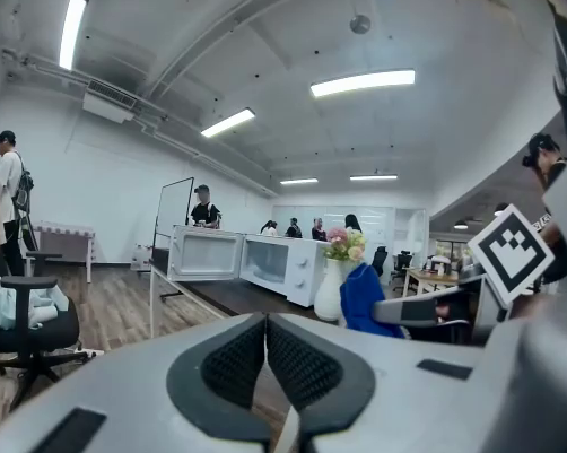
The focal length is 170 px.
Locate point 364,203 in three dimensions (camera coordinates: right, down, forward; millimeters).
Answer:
(2585, -722, 5239)

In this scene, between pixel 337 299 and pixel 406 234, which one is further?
pixel 406 234

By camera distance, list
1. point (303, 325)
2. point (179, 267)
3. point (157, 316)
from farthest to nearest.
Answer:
point (157, 316)
point (179, 267)
point (303, 325)

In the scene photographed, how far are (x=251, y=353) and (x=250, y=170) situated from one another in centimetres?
565.9

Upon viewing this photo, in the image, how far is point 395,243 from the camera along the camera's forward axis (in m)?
4.883

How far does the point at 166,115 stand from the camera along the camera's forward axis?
8.043 feet

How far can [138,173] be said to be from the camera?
9.383 ft

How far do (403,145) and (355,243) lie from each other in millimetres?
4953

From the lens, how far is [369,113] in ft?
10.071

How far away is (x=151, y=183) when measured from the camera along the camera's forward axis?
10.346 feet

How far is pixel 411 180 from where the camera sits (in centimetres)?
461.5

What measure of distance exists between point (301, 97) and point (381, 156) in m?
2.817

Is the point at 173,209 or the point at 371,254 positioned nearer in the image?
the point at 173,209

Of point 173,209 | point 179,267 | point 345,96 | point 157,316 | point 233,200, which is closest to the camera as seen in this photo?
point 179,267

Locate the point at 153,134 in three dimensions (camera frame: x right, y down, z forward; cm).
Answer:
(-267.7, -195.4, 272.2)

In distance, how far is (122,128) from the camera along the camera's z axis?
237.3 cm

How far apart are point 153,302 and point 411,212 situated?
6.280 metres

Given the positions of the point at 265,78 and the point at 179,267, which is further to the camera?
the point at 265,78

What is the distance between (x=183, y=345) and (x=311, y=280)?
0.581 meters

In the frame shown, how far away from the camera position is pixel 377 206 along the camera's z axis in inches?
199.06

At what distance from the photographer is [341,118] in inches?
132.85

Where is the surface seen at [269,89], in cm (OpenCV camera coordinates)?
(-21.3, -260.9, 274.4)

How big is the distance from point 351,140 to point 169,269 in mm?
4855
